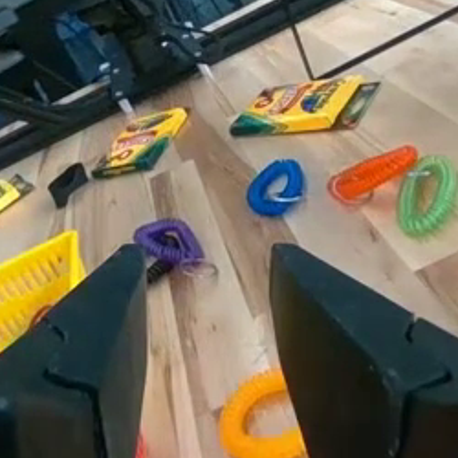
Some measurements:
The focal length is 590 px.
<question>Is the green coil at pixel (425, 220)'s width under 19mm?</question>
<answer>No.</answer>
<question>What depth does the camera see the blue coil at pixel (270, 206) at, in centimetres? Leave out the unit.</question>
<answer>41</answer>
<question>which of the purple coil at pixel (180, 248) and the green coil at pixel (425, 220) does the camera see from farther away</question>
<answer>purple coil</answer>
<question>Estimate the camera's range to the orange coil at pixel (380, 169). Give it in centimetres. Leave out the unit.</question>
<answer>38</answer>
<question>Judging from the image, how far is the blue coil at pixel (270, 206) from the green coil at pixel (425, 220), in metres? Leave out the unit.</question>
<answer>0.11</answer>
